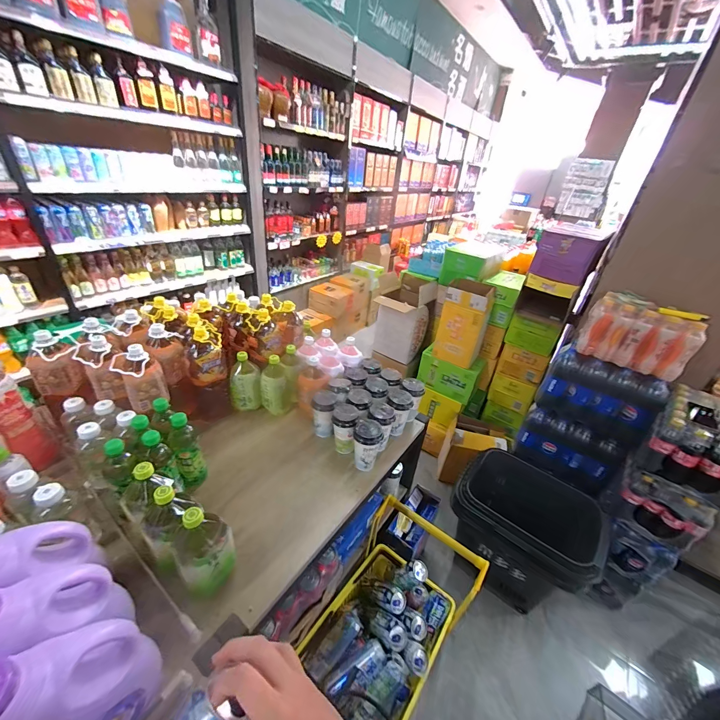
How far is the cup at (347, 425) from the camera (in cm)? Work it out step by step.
Edges: (348, 403), (338, 453)
Real span ≈ 14.8 cm
Span in pixels = √((348 - 338)² + (453 - 403)²) = 51 px
Focal length ≈ 320 px
Distance = focal length · real span / span in pixels = 320 · 14.8 / 51 = 92.9 cm
